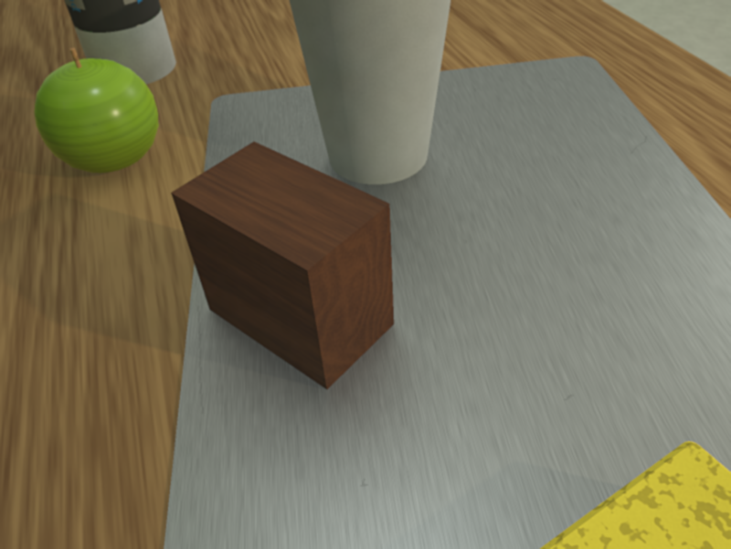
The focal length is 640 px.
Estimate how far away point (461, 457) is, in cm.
23.2
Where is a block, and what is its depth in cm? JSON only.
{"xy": [291, 258], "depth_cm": 21.5}
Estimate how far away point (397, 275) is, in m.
0.300
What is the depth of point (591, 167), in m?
0.353
